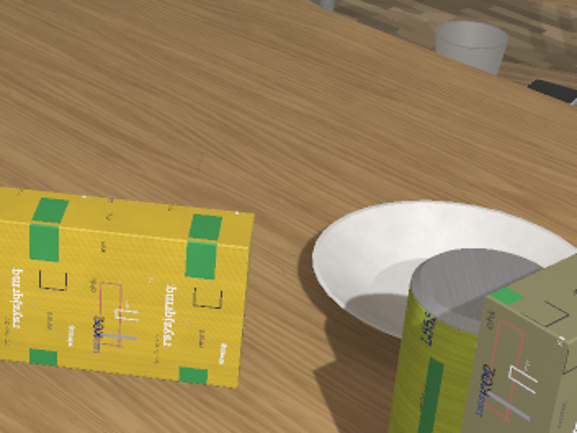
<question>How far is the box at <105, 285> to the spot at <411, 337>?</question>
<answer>It comes to 0.168 m.</answer>
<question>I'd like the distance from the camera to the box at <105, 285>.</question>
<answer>It's about 0.757 m away.</answer>
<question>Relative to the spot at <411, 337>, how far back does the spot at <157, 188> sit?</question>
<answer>0.278 m, approximately.</answer>
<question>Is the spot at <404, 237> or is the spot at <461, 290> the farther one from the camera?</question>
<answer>The spot at <404, 237> lies farther out.</answer>
